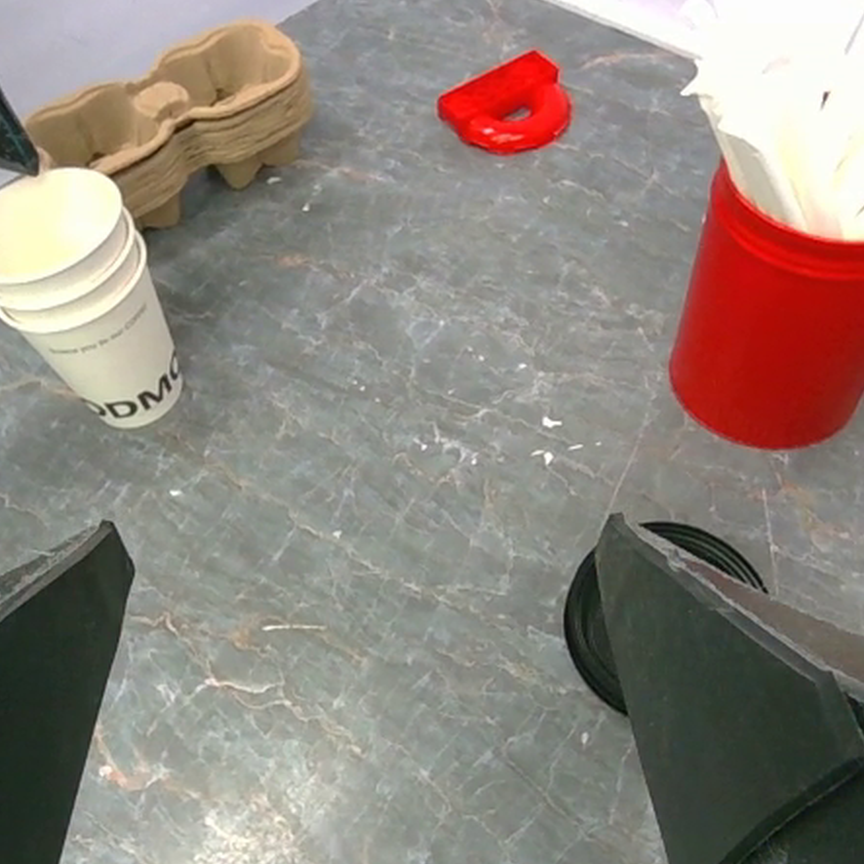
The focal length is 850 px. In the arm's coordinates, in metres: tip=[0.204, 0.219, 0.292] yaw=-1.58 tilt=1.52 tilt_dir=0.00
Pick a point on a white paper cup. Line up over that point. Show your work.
White paper cup: at (100, 336)
Spot straight below the gripper: (449, 853)
Offset right in the picture ~ -0.171 m
Offset up in the picture ~ 0.246 m
Picture right, in the arm's axes = (cos(yaw), sin(yaw)) = (cos(-1.58), sin(-1.58)) = (-0.009, -1.000)
Picture up, in the arm's axes = (-sin(yaw), cos(yaw)) = (1.000, -0.009)
Move = offset right * picture right + offset up * picture up = -0.171 * (-0.009, -1.000) + 0.246 * (1.000, -0.009) = (0.248, 0.169) m
New position = tip + move = (0.204, 0.219) + (0.248, 0.169) = (0.452, 0.388) m
Length of the move = sqrt(0.248**2 + 0.169**2) = 0.300 m
Lined up before the move (within 0.02 m)? 0.300 >= 0.02, so no
